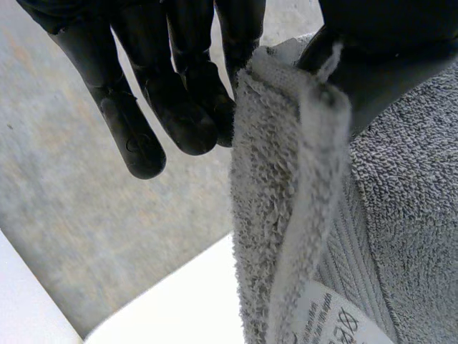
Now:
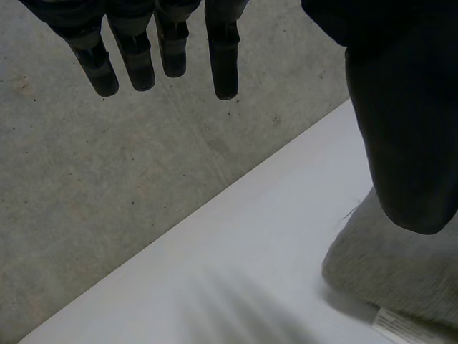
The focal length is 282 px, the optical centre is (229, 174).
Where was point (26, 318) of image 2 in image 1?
[102, 307]
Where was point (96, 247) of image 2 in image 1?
[160, 249]
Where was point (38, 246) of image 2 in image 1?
[115, 245]
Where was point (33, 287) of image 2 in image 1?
[109, 281]
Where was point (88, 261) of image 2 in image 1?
[153, 262]
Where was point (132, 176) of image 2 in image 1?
[193, 188]
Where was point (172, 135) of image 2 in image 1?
[228, 154]
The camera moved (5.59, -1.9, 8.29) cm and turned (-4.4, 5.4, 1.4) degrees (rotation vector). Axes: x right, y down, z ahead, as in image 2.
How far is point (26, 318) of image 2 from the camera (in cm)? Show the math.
Same point in image 1: (102, 307)
Lens distortion: small
Corrected for the turn = (102, 307) rotated by (4.4, -5.4, -1.4) degrees = (77, 290)
Disparity in x = 77 − 26 = 51 px
Pixels from centre = 77 − 229 = -152 px
Depth = (focal length × move right − pixels from centre × move ahead) ÷ disparity = (282 × 5.59 − (-152) × 8.29) ÷ 51 = (1576.38 − (-1260.08)) ÷ 51 = 2836.46 ÷ 51 = 55.6 cm
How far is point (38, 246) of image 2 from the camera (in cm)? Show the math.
Same point in image 1: (115, 245)
Lens distortion: small
Corrected for the turn = (115, 245) rotated by (4.4, -5.4, -1.4) degrees = (87, 228)
Disparity in x = 87 − 38 = 49 px
Pixels from centre = 87 − 229 = -142 px
Depth = (focal length × move right − pixels from centre × move ahead) ÷ disparity = (282 × 5.59 − (-142) × 8.29) ÷ 49 = (1576.38 − (-1177.18)) ÷ 49 = 2753.56 ÷ 49 = 56.2 cm
